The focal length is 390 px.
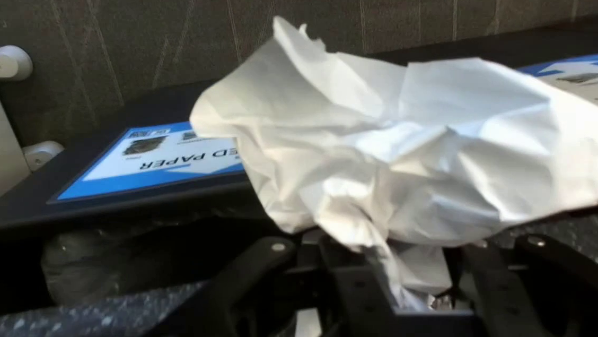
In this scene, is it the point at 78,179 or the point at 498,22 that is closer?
the point at 78,179

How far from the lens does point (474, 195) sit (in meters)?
0.106

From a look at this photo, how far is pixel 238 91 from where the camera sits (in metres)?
0.135

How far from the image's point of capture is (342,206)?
0.387 feet

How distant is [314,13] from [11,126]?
79.6 centimetres

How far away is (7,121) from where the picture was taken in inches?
36.06

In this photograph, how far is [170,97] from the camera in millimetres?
757

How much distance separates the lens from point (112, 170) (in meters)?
0.404

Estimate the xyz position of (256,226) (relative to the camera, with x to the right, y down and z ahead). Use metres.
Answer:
(-0.043, 0.058, 0.387)

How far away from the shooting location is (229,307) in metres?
0.093

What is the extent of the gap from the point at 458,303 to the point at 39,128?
1.123 m

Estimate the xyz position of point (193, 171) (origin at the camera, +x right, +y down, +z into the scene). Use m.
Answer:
(-0.101, 0.003, 0.372)

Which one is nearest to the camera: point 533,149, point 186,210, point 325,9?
point 533,149

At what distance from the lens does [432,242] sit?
0.120 metres

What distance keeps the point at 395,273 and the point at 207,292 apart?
5.9 centimetres

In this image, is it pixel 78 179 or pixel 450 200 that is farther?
pixel 78 179

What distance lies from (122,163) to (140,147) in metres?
0.048

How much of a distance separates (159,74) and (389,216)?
94.0 centimetres

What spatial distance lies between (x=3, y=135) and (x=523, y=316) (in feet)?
3.584

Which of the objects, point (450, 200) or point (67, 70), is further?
point (67, 70)

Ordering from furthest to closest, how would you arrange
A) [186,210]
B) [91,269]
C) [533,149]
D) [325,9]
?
[325,9] > [91,269] > [186,210] > [533,149]

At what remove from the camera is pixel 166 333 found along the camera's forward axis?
85 mm

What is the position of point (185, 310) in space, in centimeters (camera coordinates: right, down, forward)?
(-2.7, 3.4, 9.3)
